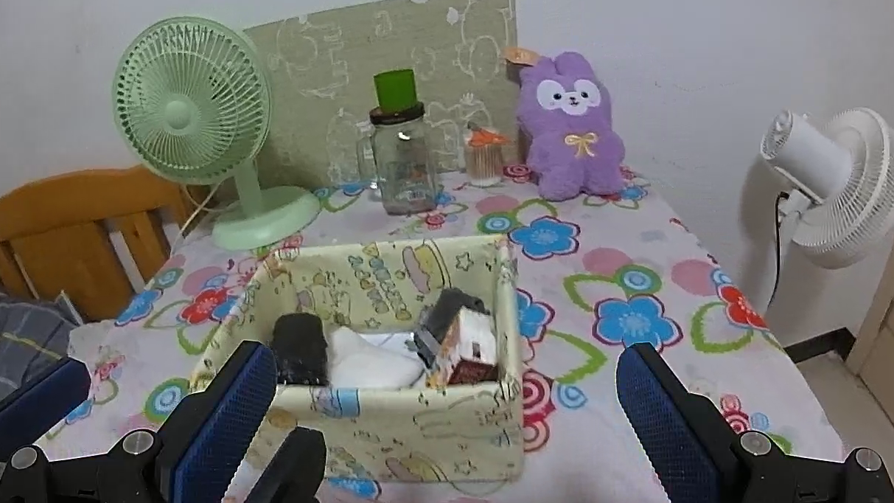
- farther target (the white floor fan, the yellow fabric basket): The white floor fan.
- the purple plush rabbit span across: 13.3 cm.
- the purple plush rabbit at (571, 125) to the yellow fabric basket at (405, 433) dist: 46.1 cm.
